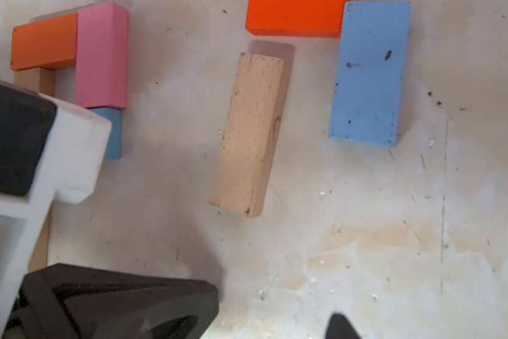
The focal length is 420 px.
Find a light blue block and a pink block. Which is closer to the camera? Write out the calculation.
Light blue block: at (375, 31), depth ~ 18.8 cm
Pink block: at (99, 90), depth ~ 25.1 cm
Depths: 18.8 < 25.1
Answer: light blue block
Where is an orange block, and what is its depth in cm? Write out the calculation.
Location: (297, 7)
Endpoints: (249, 4), (344, 7)
Size in pixels = sqrt((344 - 249)**2 + (7 - 4)**2) = 95 px
True size ~ 4.8 cm
Depth = focal length * true size / size in pixels = 420 * 4.8 / 95 = 21.2 cm
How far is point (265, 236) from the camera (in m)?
0.213
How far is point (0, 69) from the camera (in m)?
0.314
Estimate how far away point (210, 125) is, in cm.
23.4
